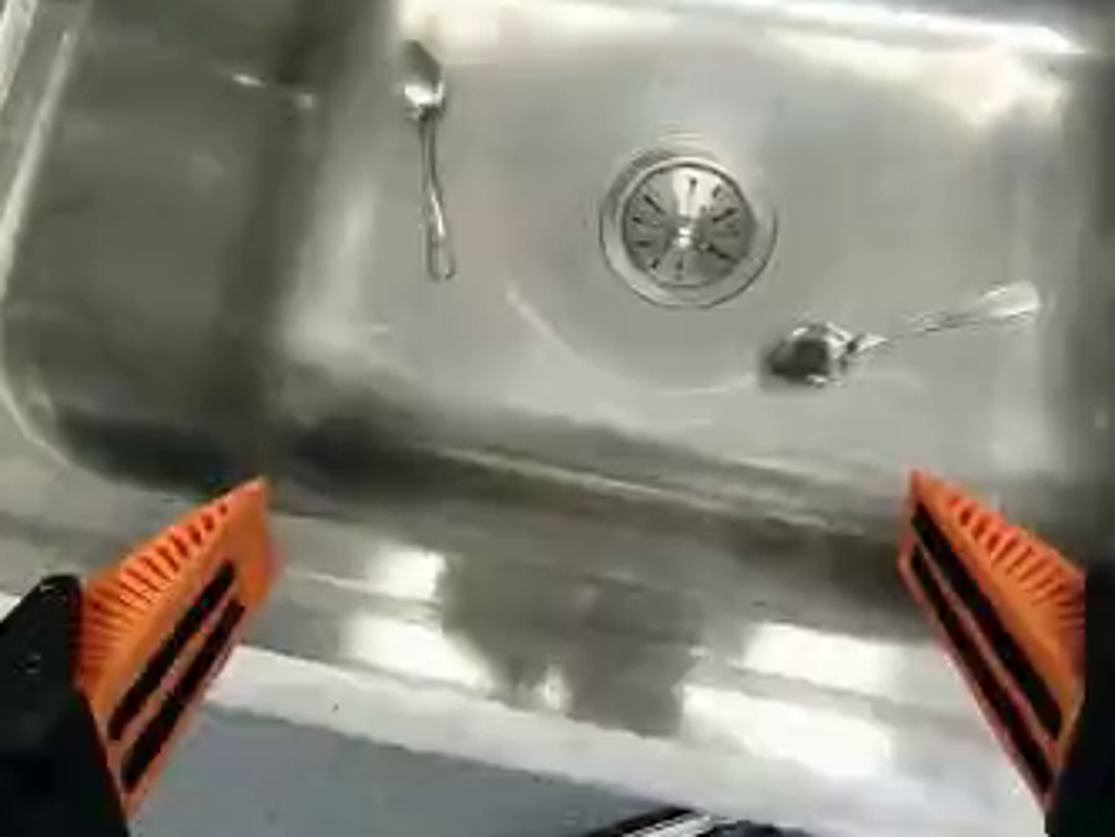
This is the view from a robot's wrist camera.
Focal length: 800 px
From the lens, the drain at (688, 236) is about 52.4 centimeters away.
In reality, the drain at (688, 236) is 10.8 centimeters wide.
